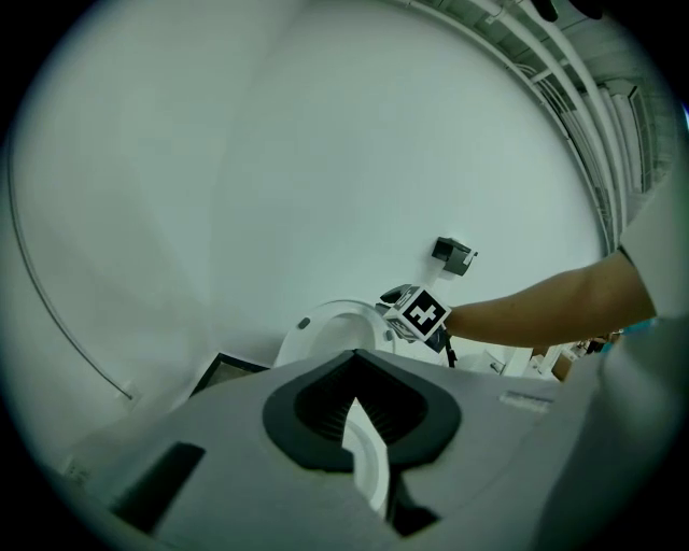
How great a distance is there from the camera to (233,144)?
1.601ft

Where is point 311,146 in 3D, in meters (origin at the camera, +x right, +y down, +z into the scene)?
(-0.139, -0.498, 0.531)

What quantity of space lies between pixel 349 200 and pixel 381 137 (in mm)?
300

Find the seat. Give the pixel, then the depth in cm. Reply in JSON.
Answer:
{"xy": [321, 328], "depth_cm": 44.6}

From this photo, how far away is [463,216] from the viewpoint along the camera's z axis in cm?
66.3

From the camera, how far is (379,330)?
480 mm

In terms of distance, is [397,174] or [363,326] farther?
[397,174]

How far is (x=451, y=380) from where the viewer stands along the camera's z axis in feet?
0.207

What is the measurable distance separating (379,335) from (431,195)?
61.5 cm

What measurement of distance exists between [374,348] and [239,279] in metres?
0.661

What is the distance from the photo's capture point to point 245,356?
0.840 meters

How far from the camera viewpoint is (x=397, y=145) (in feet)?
1.791

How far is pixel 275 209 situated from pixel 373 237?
0.421 meters

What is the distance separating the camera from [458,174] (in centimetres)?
59.5

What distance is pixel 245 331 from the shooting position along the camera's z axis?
782mm

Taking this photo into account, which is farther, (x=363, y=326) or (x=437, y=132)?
(x=437, y=132)

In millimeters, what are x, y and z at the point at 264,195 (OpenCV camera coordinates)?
(-336, -322, 580)

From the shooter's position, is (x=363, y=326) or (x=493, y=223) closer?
(x=363, y=326)
